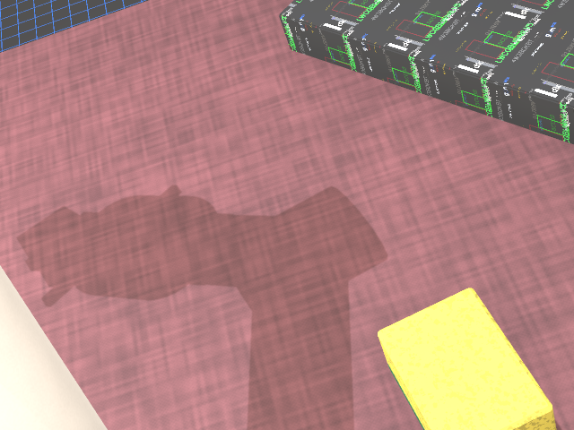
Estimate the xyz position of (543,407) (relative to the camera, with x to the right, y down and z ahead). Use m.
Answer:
(0.124, 0.093, 0.539)

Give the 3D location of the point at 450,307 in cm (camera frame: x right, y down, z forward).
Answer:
(8.7, 4.9, 59.2)

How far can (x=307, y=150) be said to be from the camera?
752mm

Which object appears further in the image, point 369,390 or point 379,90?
point 379,90

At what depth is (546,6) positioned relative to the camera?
0.735 meters

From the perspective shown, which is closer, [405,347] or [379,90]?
[405,347]

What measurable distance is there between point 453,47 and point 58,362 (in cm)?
46.2

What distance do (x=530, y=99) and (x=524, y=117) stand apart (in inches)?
0.76

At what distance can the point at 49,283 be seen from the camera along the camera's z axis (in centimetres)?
73.3

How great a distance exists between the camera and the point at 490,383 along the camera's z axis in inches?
21.85

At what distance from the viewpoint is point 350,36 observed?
768 millimetres

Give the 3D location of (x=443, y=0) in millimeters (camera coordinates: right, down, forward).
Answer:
(107, -148, 767)

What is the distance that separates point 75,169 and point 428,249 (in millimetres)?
276

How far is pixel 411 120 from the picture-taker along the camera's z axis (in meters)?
0.745

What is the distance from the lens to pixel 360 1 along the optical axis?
791 mm

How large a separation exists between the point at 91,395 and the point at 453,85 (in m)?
0.303

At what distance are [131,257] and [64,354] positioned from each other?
0.259 ft

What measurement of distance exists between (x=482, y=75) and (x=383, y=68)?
85 millimetres

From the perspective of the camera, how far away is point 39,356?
12.73 inches

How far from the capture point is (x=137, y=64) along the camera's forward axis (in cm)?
86.7
